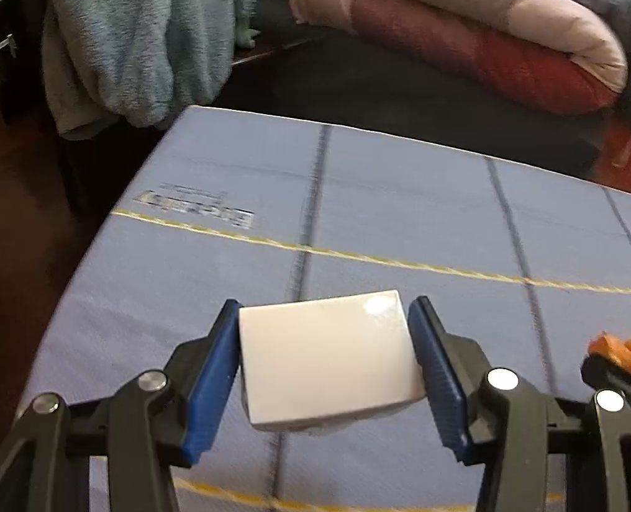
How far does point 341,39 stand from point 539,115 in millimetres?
340

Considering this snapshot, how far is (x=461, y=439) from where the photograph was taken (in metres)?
0.068

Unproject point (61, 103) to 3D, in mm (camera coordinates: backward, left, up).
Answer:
(-380, 328, 182)

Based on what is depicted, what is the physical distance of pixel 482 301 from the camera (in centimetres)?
23.9

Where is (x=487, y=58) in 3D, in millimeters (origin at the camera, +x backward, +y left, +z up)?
(-424, -232, 259)

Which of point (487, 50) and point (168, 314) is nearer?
point (168, 314)

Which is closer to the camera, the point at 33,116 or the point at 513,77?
the point at 513,77

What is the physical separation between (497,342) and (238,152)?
0.811 ft

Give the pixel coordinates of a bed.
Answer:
[390, 89]

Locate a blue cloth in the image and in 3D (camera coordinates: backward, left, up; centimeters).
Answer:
(390, 201), at (-29.1, -5.9, 4.2)

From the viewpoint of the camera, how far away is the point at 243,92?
0.628 m

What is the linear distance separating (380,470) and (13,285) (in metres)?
0.952

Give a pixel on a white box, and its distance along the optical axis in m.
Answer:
(328,365), 0.102 m

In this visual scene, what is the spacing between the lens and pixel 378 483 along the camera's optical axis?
0.535ft

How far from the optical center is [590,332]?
0.742 ft

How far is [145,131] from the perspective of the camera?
47.1cm

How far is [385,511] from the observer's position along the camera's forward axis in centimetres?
15.4

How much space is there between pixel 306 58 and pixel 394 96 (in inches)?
7.52

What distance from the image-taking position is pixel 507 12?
14.70 inches
